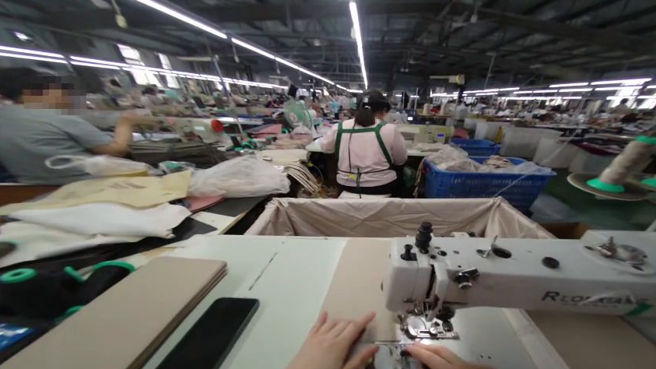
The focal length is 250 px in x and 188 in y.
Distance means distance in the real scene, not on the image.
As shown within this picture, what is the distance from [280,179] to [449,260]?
96.3 centimetres

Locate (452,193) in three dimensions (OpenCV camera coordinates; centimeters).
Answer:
(72.4, 6.3, 132.7)

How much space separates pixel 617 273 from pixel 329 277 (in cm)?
44.9

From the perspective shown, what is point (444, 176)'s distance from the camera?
4.283 feet

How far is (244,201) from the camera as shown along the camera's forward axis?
40.66 inches

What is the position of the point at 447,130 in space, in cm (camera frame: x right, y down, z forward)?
(85.1, -52.6, 169.4)

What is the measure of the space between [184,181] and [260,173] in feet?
0.817

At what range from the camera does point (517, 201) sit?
1314mm

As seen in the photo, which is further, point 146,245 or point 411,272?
point 146,245

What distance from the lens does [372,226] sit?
3.299 ft

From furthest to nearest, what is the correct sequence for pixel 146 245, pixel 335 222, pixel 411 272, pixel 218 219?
pixel 335 222 > pixel 218 219 > pixel 146 245 > pixel 411 272

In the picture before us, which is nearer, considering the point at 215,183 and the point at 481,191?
the point at 215,183

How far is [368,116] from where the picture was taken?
1.352 meters

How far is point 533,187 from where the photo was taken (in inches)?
48.22

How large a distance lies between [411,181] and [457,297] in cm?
164.6

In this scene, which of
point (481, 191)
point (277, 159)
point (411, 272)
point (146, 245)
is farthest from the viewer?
point (277, 159)

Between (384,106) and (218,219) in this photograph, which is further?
(384,106)

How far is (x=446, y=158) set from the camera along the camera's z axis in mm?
1335

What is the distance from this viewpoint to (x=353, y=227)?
3.293 feet

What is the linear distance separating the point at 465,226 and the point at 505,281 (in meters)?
0.888

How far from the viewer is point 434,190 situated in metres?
1.438

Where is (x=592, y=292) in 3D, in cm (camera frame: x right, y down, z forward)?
(29.3, 16.0, 20.2)

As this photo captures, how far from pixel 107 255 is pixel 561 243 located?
38.69 inches
